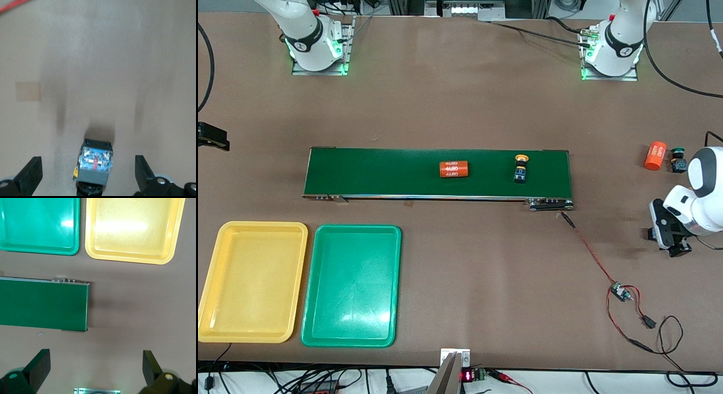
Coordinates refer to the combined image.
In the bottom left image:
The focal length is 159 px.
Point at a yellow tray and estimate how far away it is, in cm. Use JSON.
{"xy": [134, 226], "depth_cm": 46.8}
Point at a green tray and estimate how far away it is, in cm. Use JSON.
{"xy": [34, 222], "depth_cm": 46.8}
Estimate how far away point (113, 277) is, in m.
0.516
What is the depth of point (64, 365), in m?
0.631
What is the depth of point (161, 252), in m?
0.489
